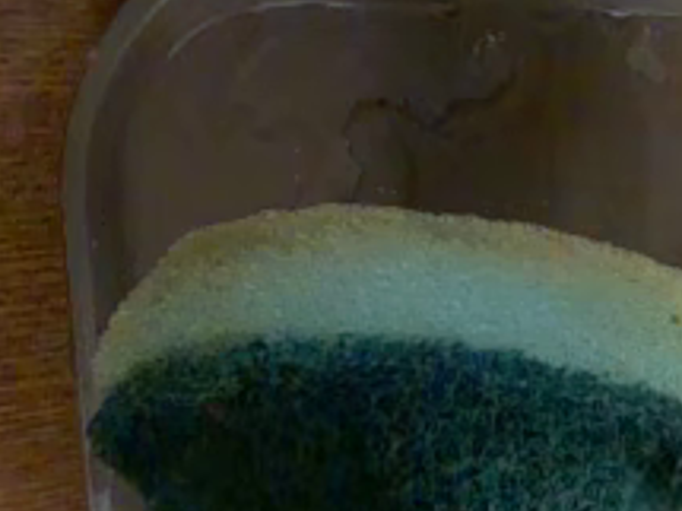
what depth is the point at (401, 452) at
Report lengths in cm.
The point at (401, 452) has a depth from the camera of 8.0 cm.
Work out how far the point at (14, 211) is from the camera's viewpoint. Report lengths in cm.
Along the camera's viewing axis, the point at (14, 211) is 18.3 cm out.
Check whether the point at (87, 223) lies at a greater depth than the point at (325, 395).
Yep.
